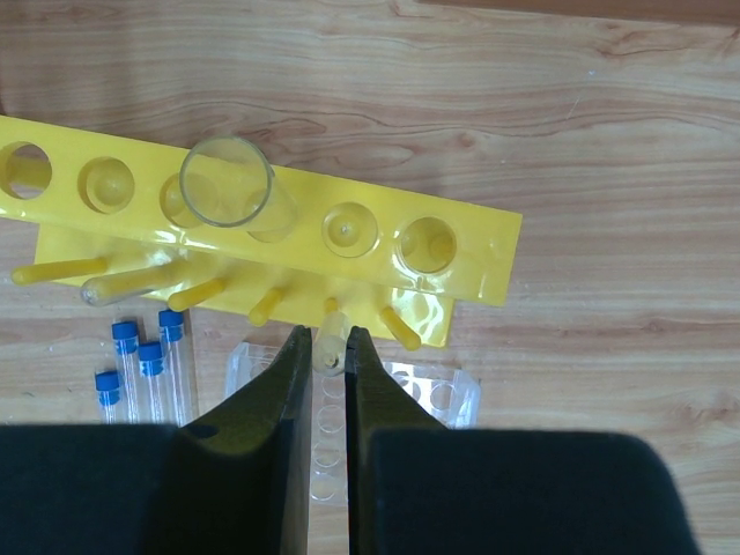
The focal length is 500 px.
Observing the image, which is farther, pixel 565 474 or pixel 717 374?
pixel 717 374

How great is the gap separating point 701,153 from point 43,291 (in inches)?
15.35

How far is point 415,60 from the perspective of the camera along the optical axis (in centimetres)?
28.0

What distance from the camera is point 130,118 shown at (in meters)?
0.271

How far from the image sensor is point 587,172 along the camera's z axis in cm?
29.2

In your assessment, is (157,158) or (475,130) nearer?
(157,158)

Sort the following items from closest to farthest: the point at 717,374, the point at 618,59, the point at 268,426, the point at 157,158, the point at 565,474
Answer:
the point at 565,474, the point at 268,426, the point at 157,158, the point at 618,59, the point at 717,374

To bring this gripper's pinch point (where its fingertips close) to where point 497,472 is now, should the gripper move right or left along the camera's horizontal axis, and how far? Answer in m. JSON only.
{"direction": "right", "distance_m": 0.019}

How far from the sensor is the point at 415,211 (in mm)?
194

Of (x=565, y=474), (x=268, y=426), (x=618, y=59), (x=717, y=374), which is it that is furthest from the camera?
(x=717, y=374)

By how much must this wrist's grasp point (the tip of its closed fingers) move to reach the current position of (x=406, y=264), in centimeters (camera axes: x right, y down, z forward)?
(2.5, -2.4, 4.8)

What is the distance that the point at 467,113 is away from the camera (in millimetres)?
284

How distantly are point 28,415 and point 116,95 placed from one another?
19.0cm

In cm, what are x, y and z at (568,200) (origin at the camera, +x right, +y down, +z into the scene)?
(11.6, -4.5, 29.3)

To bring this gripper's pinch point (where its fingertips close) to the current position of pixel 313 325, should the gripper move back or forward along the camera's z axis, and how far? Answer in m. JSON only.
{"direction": "forward", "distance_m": 0.128}

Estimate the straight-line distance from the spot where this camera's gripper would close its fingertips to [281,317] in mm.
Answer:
131

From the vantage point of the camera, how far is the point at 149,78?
27.0cm

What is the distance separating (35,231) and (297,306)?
0.154m

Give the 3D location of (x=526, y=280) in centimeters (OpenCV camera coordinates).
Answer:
(9.2, 0.2, 29.5)

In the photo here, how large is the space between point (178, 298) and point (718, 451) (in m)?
0.335

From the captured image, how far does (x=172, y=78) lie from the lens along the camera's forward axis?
0.271 meters

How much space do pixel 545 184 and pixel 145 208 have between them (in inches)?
8.51

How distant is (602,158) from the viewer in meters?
0.292

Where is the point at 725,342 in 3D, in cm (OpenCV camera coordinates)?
(21.6, 4.0, 30.7)

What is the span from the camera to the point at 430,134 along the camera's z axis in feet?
0.931

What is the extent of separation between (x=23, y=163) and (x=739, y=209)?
0.374m
